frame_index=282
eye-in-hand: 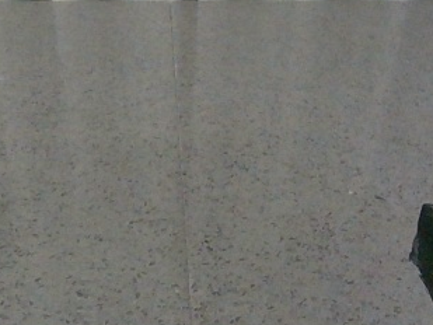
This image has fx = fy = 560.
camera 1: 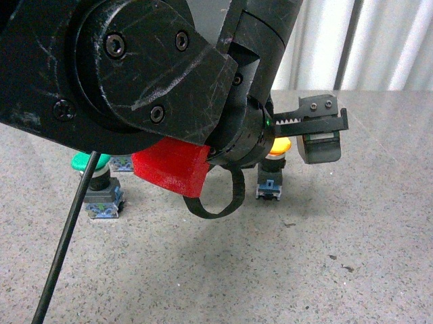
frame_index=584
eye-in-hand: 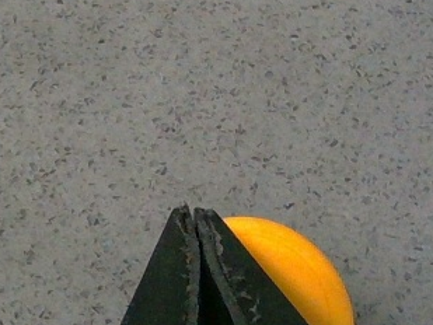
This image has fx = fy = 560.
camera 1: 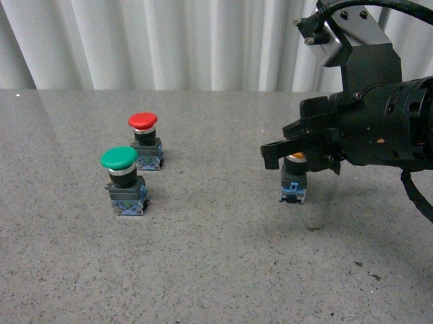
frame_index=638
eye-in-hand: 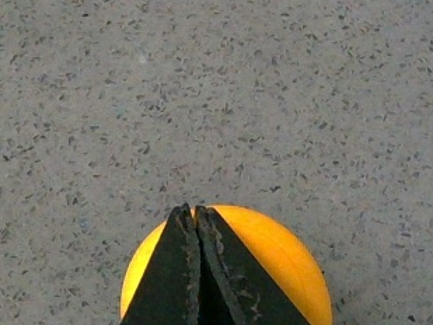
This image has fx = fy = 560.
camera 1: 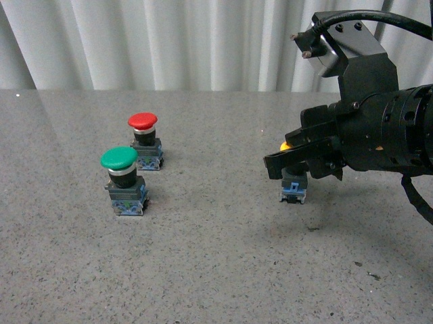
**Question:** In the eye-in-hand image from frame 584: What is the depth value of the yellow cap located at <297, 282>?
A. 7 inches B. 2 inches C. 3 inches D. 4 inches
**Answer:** D

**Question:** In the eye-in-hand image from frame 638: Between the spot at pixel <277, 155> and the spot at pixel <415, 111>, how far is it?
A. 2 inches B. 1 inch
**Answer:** A

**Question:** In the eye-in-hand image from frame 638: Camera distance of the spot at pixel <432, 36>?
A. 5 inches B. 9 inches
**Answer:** B

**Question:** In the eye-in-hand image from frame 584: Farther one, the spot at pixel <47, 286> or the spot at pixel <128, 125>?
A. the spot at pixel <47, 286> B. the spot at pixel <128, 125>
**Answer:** B

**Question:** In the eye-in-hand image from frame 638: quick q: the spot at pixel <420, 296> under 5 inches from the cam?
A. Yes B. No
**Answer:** B

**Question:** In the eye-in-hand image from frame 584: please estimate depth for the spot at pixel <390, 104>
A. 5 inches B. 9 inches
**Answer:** B

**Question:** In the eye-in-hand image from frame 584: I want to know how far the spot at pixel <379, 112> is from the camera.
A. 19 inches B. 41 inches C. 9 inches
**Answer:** C

